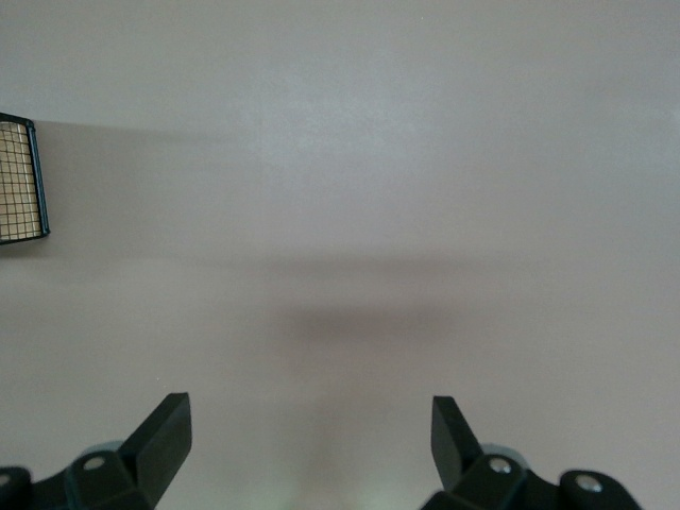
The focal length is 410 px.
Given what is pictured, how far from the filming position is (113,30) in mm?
522

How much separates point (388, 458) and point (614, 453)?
0.347 m

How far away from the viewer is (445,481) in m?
0.136

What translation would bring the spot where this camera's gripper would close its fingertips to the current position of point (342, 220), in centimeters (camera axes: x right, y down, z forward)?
(1.1, -10.9, 40.0)

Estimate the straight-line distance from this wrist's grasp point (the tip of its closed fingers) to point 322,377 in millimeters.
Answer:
459

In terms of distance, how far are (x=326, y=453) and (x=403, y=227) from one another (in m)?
0.365

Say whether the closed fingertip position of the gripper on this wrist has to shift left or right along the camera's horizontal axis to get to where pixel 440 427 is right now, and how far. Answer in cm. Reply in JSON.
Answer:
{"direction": "right", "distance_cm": 4.4}

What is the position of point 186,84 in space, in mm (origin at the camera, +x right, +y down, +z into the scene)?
(-204, -225, 534)

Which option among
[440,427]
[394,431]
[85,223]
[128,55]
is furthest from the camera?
[394,431]

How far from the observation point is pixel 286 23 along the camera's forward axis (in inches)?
20.41

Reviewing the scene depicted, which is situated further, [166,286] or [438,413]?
[166,286]

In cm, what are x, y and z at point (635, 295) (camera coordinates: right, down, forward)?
(41.7, 5.6, 57.9)

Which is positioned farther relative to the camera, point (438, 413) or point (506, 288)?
point (506, 288)

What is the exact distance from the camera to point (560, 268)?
573 mm

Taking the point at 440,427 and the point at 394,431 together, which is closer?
the point at 440,427

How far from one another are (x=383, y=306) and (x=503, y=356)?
19.2cm

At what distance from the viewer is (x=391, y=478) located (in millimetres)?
638

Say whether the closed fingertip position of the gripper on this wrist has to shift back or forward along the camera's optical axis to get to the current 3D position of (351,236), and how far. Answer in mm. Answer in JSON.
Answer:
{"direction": "forward", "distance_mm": 404}

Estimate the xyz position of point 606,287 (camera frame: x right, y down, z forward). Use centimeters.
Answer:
(37.3, 4.4, 57.7)

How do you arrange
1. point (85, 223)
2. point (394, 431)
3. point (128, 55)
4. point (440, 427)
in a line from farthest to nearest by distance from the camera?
point (394, 431) → point (85, 223) → point (128, 55) → point (440, 427)

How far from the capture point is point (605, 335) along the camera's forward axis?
59.0cm

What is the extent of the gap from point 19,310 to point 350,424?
0.513 m

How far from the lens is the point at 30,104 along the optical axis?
0.540 m

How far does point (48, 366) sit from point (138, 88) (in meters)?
0.426

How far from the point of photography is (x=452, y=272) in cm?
57.5

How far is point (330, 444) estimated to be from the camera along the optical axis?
2.059ft

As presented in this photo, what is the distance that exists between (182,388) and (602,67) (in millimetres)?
730
